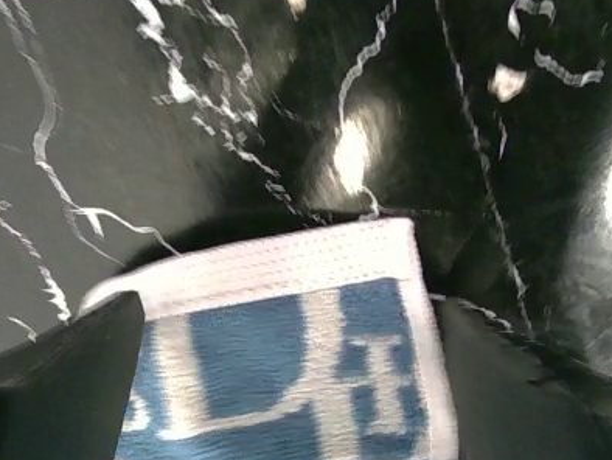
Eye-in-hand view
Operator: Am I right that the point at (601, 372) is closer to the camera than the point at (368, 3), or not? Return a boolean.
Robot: False
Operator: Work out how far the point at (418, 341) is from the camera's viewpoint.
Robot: The depth is 14.2 cm.
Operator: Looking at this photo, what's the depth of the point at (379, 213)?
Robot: 14.9 cm, roughly.
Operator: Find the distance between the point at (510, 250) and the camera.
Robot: Somewhere near 14.4 cm.
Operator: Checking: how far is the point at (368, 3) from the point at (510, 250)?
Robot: That's roughly 6.5 cm.
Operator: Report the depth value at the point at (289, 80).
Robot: It's roughly 14.0 cm from the lens.
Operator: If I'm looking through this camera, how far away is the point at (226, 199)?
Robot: Looks like 15.9 cm.
